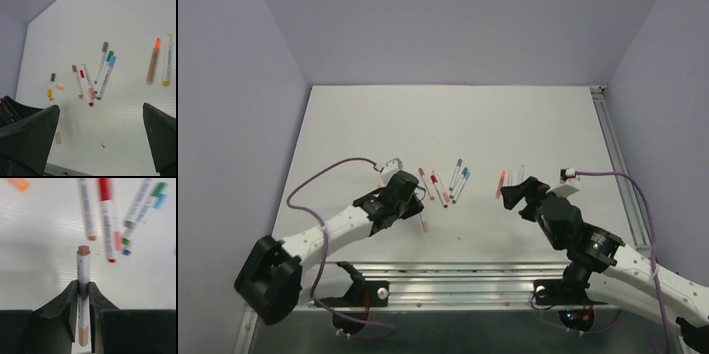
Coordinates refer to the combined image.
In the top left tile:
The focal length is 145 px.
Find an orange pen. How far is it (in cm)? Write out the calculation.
Pixel: (153, 60)
Opposite edges: (149, 84), (158, 38)
Apparent size = sqrt((158 - 149)^2 + (84 - 38)^2) = 47 px
True size: about 10.5 cm
Distance from the camera = focal length * true size / apparent size = 145 * 10.5 / 47 = 32.4 cm
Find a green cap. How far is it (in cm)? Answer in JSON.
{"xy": [52, 77], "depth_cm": 54.5}
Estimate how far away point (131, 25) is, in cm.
37.6
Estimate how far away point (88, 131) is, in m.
0.386
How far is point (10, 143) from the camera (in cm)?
7.3
